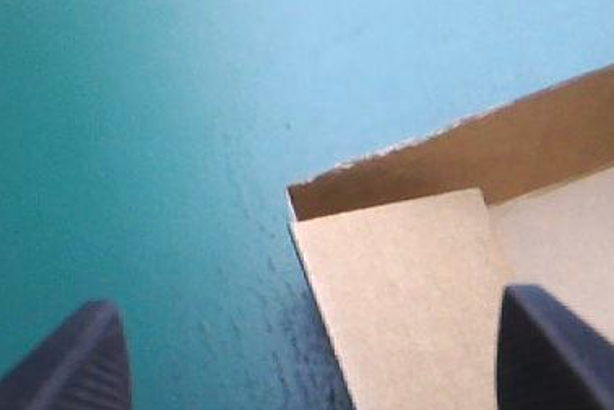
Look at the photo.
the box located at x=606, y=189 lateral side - right
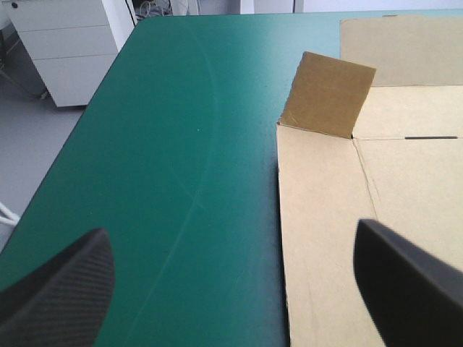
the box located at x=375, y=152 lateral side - right
